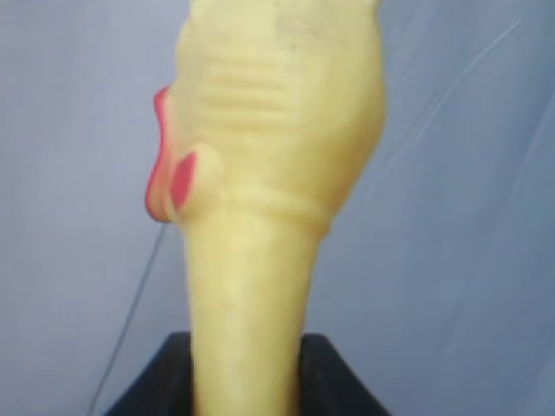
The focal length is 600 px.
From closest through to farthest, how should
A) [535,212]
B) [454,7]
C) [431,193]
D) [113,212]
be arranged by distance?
[113,212]
[454,7]
[431,193]
[535,212]

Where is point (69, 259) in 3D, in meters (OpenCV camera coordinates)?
(-0.133, 0.033, 0.379)

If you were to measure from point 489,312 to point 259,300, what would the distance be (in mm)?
629

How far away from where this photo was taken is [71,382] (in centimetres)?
41.2

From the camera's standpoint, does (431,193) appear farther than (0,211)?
Yes

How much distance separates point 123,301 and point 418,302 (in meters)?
0.311

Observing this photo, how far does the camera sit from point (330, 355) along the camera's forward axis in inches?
4.18

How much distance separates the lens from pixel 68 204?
1.200 feet

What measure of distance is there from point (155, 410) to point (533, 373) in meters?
0.801

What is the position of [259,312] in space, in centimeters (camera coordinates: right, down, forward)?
(-0.3, 1.8, 10.3)

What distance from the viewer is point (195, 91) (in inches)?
4.37

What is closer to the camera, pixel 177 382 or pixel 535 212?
pixel 177 382

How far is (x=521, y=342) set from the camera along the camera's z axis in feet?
2.438

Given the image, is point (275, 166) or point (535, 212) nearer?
point (275, 166)

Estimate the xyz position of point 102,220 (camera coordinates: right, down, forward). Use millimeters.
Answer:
(-112, 8, 383)

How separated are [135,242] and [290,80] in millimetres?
317

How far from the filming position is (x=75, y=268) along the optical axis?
0.384 m

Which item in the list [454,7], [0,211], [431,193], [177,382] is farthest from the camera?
[431,193]

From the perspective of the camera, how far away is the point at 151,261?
415mm

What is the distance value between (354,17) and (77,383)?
0.377 meters

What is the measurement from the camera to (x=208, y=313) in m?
0.106

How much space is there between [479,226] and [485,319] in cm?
12.8

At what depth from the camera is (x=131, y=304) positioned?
41.8 cm
